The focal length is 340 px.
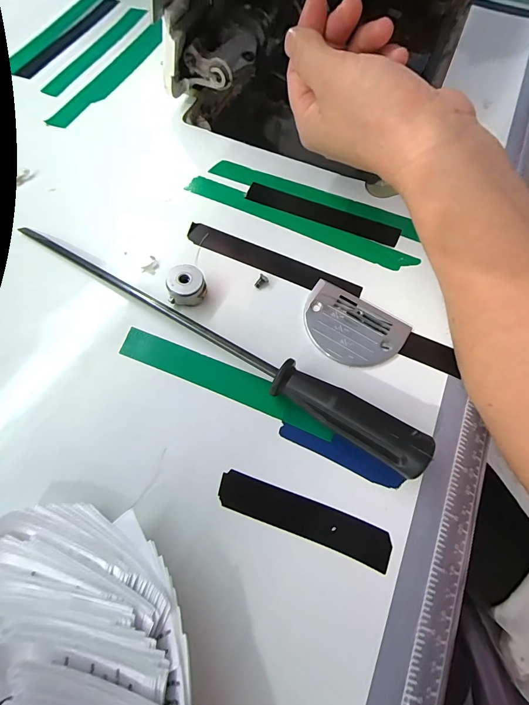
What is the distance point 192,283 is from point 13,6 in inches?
15.04

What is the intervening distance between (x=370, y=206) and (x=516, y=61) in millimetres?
230

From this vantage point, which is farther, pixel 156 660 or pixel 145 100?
pixel 145 100

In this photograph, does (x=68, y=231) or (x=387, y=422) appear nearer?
(x=387, y=422)

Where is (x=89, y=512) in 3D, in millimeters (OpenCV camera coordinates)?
(-80, 73, 157)

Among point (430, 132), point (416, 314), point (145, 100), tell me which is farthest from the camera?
point (145, 100)

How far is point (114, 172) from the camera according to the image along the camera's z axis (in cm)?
25.3

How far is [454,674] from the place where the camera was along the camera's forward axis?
9.85 inches

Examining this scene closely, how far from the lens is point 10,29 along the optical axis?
1.064 feet

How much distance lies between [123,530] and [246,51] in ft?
1.071

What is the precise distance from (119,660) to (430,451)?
15.0cm

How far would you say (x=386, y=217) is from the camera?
24.3cm

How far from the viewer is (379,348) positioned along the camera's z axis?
0.202m

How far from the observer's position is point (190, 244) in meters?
0.229

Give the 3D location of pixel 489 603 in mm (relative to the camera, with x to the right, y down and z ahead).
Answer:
(241, 270, 369)

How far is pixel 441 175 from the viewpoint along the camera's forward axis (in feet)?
0.542

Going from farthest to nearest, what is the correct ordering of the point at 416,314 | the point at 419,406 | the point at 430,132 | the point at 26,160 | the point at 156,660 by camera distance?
1. the point at 26,160
2. the point at 416,314
3. the point at 419,406
4. the point at 430,132
5. the point at 156,660

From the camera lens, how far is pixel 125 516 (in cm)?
15.7

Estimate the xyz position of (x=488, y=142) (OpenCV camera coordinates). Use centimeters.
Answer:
(11.3, -10.6, 17.4)

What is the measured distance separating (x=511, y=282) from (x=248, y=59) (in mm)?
248

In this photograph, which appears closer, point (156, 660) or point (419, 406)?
point (156, 660)

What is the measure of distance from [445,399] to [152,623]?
0.577 feet

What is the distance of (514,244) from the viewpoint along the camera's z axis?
0.537 ft
